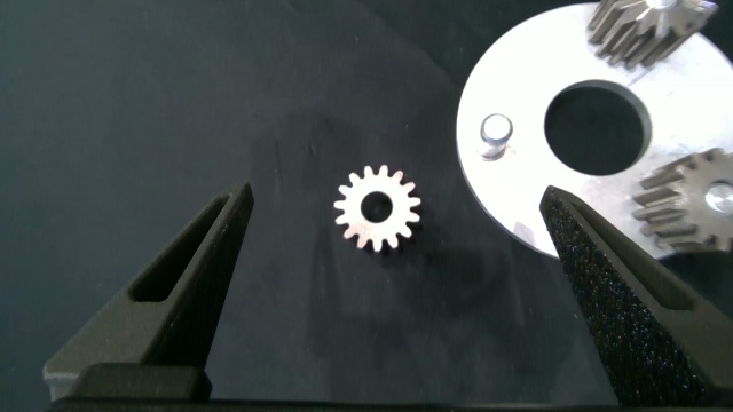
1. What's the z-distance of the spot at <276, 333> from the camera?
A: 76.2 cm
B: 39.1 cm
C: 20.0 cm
C
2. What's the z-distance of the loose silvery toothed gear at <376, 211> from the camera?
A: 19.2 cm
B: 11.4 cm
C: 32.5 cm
A
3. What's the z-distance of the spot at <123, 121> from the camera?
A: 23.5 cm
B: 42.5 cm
A
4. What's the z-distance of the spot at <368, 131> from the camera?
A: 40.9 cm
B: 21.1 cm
B
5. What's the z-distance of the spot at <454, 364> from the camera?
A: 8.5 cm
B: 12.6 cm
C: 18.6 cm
C
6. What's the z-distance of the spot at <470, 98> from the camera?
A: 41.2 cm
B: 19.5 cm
B
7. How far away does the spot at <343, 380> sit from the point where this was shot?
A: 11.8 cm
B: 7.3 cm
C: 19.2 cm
C
